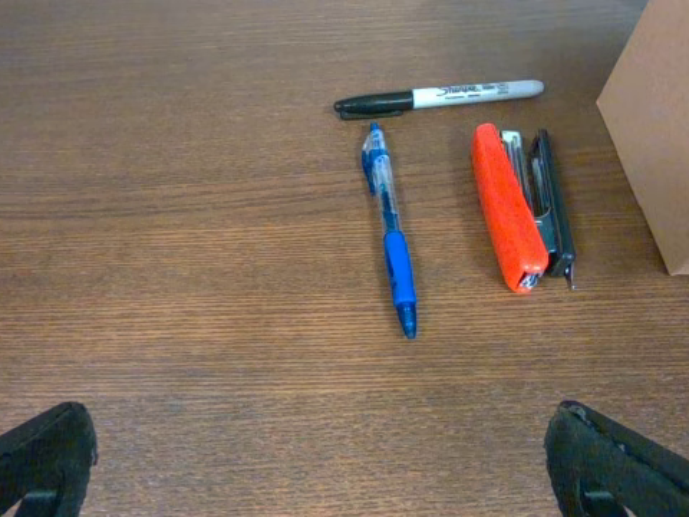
**Question:** please estimate depth for the spot at pixel (319, 46)
Round it.
**Answer:** 36 centimetres.

**Question:** What is the depth value of the spot at pixel (570, 488)? Round it.
**Answer:** 9 centimetres.

**Question:** How far away from the viewer does the spot at pixel (550, 109) sit? Round it.
**Answer:** 31 centimetres.

**Question:** I want to know how far the spot at pixel (292, 290) is from the camera. Round it.
**Answer:** 24 centimetres.

